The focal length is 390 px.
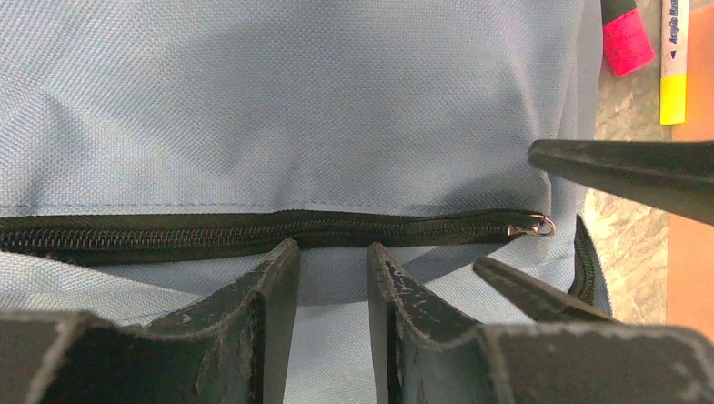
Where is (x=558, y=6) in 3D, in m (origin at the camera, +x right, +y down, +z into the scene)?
(0.067, -0.065, 0.131)

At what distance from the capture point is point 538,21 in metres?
0.13

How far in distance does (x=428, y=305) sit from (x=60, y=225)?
0.10 metres

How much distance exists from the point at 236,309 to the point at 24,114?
0.288 ft

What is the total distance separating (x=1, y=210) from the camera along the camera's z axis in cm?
10.6

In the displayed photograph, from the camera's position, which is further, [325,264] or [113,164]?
[325,264]

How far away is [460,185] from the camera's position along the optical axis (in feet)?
0.47

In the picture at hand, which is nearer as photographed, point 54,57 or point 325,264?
point 54,57

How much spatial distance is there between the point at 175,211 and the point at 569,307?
11.8 cm

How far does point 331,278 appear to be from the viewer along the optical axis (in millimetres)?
150

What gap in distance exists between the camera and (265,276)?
0.340 ft

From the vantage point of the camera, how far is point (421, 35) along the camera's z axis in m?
0.12

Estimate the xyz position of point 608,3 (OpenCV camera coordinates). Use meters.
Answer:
(0.146, -0.115, 0.228)

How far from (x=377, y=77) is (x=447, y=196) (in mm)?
50

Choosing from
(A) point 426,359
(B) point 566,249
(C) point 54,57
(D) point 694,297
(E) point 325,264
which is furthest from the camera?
(D) point 694,297

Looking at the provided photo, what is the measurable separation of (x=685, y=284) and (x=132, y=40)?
33.2 centimetres

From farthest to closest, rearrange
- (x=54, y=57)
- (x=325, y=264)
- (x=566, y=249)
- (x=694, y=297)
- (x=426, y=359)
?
(x=694, y=297), (x=566, y=249), (x=325, y=264), (x=54, y=57), (x=426, y=359)

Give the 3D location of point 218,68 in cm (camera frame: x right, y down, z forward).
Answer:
(-4.0, -3.9, 11.3)

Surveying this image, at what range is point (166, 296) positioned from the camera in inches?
5.02

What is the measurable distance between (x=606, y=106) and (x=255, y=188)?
0.762 feet

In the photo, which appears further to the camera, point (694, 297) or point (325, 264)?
point (694, 297)

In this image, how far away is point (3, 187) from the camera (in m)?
0.11

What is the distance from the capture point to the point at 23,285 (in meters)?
0.11
